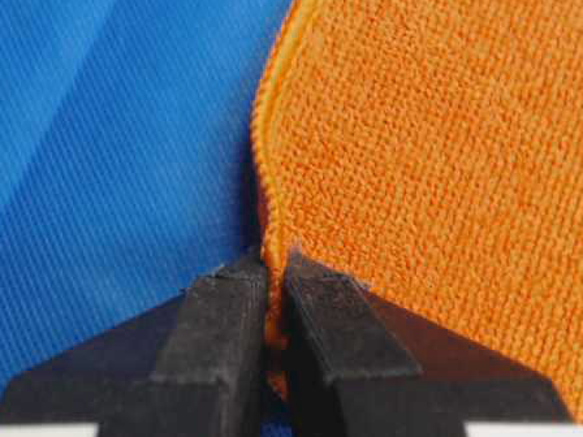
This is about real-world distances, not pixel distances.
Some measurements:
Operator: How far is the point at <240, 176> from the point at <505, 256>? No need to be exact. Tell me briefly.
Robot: About 6 centimetres apart.
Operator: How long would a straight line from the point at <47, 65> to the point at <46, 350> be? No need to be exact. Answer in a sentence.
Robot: It's about 6 centimetres.
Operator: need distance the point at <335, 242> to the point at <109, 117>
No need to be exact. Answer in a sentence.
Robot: My estimate is 5 centimetres.
